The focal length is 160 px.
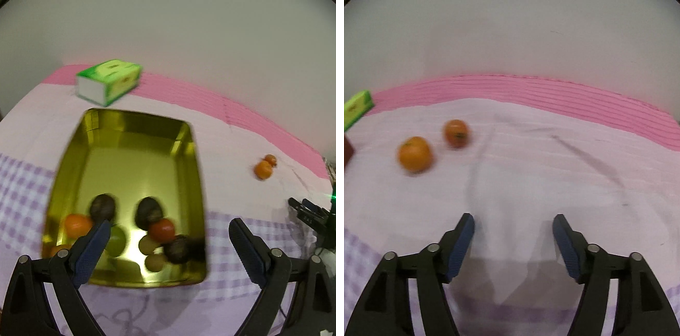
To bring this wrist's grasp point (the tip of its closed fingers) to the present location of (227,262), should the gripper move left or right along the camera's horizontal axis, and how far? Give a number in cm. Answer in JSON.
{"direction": "right", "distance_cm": 8.4}

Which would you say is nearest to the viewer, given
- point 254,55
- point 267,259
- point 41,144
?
point 267,259

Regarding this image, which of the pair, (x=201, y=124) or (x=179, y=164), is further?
(x=201, y=124)

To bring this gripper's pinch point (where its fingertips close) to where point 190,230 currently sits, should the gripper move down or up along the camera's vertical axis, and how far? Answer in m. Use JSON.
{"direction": "down", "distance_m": 0.043}

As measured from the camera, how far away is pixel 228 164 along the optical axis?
29.6 centimetres

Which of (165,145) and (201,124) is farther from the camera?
(201,124)

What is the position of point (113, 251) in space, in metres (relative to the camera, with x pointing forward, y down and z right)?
(0.145, 0.088, -0.058)

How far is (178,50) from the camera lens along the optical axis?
36.2 centimetres

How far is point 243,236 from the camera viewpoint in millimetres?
81

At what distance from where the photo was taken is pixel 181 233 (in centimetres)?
19.9

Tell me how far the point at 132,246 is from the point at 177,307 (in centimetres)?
9.9

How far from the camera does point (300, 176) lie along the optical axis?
0.35m

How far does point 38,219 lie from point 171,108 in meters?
0.34

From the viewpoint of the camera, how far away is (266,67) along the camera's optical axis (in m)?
0.34

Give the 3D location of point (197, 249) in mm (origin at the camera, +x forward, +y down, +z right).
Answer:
(169, 96, 35)

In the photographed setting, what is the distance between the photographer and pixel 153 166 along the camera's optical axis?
0.25 meters

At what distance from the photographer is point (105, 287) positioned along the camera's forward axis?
0.14 m

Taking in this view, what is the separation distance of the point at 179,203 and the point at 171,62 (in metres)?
0.40

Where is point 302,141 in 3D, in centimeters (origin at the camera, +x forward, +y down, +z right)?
(50.4, -12.5, 58.2)

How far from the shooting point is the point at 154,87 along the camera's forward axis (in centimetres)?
38.6

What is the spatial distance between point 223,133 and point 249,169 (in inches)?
4.02

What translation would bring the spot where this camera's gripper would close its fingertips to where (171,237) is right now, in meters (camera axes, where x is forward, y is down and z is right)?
(0.030, 0.033, 0.003)

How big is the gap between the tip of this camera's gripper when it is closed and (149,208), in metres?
0.05

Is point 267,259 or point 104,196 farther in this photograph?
point 104,196

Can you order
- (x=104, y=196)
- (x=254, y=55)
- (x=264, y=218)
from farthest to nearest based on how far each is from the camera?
(x=254, y=55)
(x=264, y=218)
(x=104, y=196)

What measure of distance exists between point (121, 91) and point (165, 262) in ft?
1.10

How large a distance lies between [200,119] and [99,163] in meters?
0.24
